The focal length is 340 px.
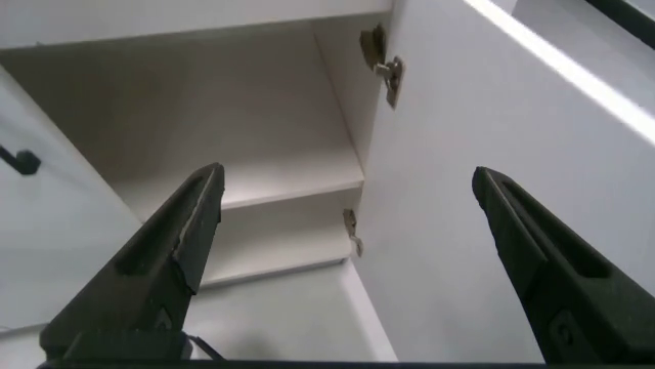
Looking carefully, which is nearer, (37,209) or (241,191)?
(37,209)

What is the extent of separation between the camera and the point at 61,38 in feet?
0.845

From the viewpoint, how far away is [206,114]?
25.28 inches

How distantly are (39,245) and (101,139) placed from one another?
0.201m

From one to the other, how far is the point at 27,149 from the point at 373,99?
0.394 meters

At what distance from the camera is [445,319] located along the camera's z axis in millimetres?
419

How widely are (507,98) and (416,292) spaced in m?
0.337

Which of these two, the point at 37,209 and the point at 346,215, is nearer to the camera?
the point at 37,209

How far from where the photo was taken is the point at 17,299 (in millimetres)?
605

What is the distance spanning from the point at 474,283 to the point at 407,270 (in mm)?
161

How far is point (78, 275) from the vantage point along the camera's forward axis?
1.890 feet

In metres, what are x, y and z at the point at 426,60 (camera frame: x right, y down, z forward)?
(0.092, -0.113, 0.306)

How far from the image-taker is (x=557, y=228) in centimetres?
8.9

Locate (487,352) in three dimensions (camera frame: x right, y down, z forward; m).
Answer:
(0.172, 0.178, 0.351)

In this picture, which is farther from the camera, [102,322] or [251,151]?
[251,151]

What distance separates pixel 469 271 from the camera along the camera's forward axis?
0.337 metres

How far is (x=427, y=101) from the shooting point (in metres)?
0.323

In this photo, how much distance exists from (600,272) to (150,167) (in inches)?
23.95

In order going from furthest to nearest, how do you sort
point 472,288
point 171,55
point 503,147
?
point 171,55 → point 472,288 → point 503,147

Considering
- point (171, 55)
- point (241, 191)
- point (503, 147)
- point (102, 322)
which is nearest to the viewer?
point (102, 322)

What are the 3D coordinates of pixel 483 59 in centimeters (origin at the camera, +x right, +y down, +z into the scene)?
(11.5, -9.1, 24.2)

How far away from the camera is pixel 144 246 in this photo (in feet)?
0.267

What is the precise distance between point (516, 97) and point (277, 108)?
50.0 centimetres
